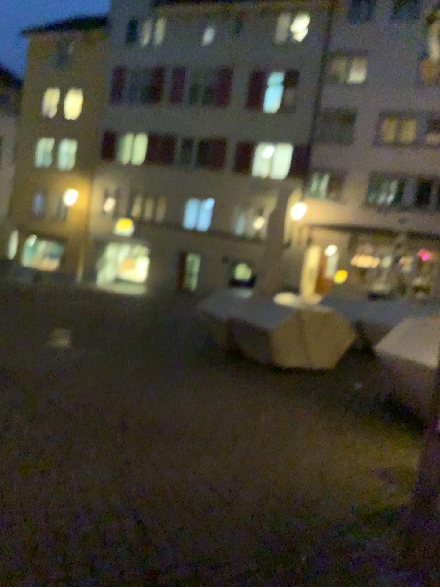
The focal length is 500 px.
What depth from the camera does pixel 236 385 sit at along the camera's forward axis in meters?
4.90

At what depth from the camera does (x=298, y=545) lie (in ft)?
7.56

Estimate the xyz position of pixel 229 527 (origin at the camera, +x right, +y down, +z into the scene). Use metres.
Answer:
(0.05, 1.16, 2.39)

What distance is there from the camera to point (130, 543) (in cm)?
216

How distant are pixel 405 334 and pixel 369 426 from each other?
111 centimetres

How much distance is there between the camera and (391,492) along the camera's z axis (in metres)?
2.91

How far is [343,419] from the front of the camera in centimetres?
417

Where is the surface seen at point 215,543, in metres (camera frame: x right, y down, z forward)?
(-0.02, 1.16, 2.24)

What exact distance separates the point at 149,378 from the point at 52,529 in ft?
8.59

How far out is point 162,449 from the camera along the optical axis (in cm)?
322

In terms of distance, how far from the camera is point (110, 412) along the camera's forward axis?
3.82m

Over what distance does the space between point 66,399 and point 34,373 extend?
2.55 ft

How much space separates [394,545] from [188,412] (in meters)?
1.95

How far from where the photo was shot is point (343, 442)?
3.65 meters

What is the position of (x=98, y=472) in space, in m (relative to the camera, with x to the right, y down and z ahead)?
(-0.68, 1.05, 2.81)

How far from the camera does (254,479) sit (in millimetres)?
2936
